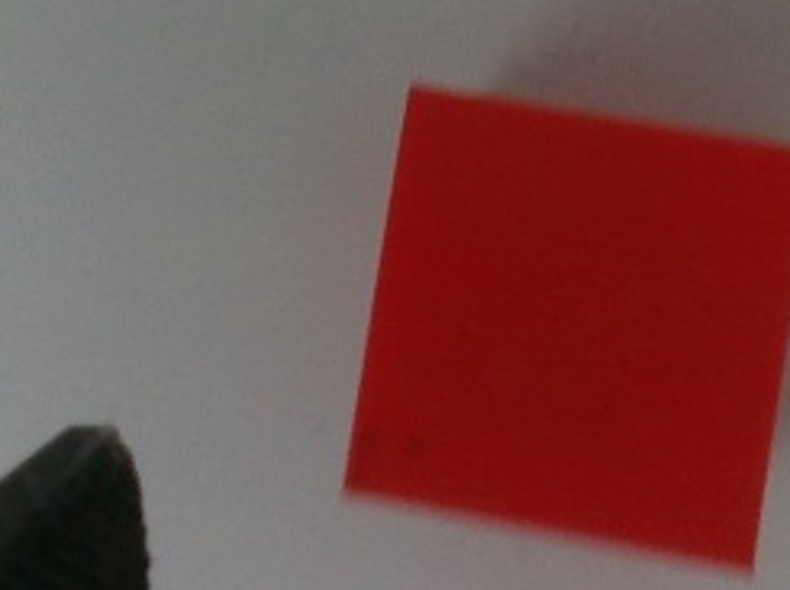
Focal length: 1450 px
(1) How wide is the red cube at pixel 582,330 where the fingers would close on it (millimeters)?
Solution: I'd say 48 mm.
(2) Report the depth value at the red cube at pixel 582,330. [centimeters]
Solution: It's about 16.9 cm away.
